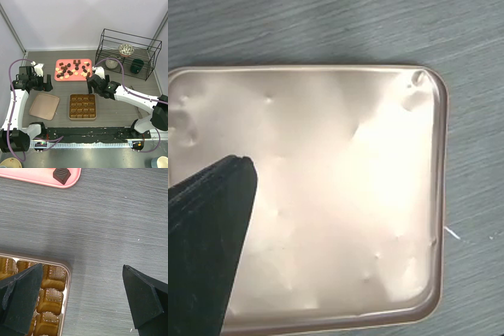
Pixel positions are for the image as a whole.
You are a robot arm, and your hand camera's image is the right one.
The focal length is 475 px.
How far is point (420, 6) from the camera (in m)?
0.311
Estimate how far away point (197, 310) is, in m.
0.107
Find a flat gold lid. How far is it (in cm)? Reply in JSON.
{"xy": [302, 189], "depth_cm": 31.6}
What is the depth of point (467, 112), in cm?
33.0
